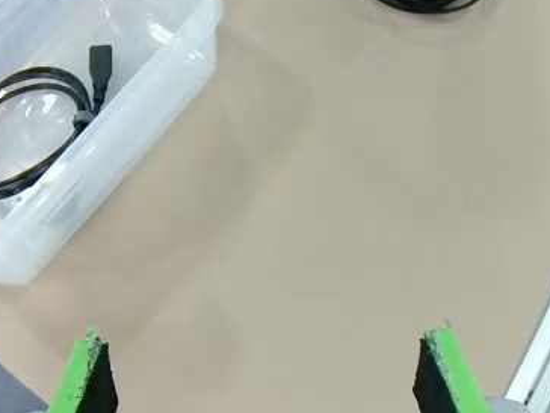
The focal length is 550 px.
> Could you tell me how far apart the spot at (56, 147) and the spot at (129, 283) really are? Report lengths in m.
0.156 metres
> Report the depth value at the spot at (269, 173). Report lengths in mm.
485 millimetres
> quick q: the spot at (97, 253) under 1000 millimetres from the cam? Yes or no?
Yes
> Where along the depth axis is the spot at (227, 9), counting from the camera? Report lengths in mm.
547 millimetres
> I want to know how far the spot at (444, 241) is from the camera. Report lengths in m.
0.455 metres
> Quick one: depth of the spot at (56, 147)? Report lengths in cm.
50.1 centimetres
